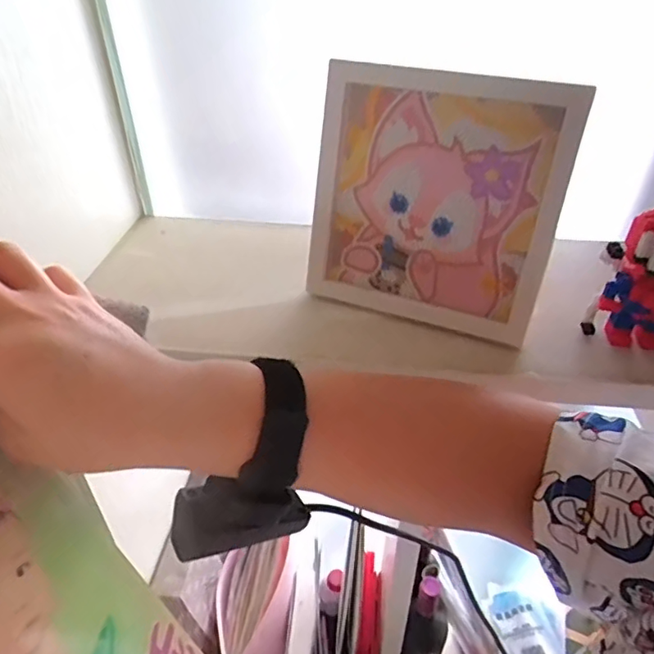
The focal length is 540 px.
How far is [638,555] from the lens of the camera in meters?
0.24

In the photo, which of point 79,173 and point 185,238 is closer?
point 79,173

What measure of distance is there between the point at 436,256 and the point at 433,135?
87 millimetres

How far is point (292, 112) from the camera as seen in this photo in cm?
63.9

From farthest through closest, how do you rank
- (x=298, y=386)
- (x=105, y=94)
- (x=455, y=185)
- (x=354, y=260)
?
(x=105, y=94)
(x=354, y=260)
(x=455, y=185)
(x=298, y=386)

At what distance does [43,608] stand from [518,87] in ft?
1.27

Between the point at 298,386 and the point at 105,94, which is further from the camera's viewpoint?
the point at 105,94

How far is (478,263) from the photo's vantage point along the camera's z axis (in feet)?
1.31

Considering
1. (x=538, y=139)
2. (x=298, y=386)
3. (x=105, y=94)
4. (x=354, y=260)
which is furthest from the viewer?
(x=105, y=94)

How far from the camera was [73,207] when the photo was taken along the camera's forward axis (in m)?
0.45

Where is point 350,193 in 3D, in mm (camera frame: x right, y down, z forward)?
(18, -104, 418)

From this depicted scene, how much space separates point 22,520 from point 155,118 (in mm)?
492

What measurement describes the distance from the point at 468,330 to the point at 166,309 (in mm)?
249

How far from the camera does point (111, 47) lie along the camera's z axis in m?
0.47

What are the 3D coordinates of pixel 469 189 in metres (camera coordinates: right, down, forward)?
(0.102, -0.099, 0.386)

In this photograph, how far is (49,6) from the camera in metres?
0.39

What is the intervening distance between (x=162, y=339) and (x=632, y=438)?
0.31m

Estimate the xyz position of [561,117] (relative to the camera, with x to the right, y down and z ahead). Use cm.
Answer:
(14.9, -13.2, 34.0)

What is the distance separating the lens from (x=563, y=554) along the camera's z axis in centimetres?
27.4

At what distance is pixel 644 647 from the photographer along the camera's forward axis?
0.25m

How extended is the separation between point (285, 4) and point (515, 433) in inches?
20.01

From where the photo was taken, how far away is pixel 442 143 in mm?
382

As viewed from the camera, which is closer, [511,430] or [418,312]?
[511,430]
